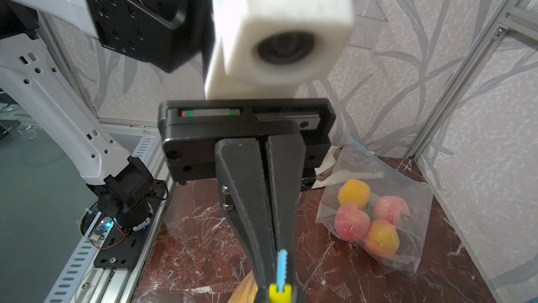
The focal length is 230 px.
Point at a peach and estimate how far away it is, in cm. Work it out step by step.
Location: (352, 220)
Endpoints: (344, 239), (358, 208)
Apparent span = √((358 − 344)² + (239 − 208)²) = 34 px
Physical span ≈ 6.8 cm
Distance from the camera = focal length × physical span / apparent span = 230 × 6.8 / 34 = 46.0 cm
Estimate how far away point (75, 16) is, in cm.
17.5
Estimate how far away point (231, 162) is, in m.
0.11
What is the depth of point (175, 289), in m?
0.41
